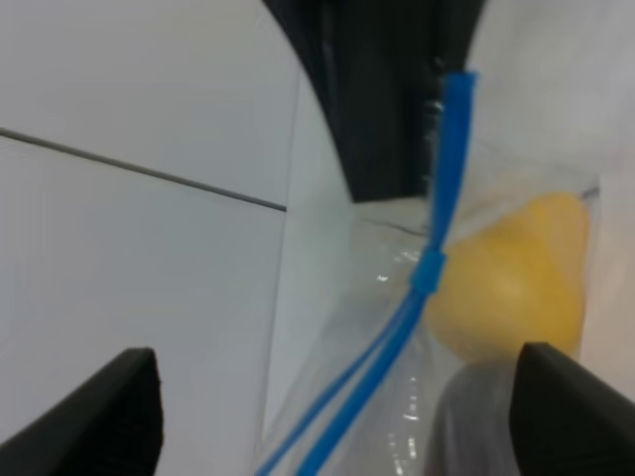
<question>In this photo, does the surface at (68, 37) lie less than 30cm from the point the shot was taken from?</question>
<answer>no</answer>
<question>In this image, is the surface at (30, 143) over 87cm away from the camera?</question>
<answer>no</answer>
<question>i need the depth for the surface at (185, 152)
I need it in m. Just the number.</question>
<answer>0.570</answer>
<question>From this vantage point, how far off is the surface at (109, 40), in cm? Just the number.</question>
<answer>53.8</answer>
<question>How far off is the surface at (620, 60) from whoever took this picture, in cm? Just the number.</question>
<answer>34.0</answer>
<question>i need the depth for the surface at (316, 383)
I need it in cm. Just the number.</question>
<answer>52.0</answer>
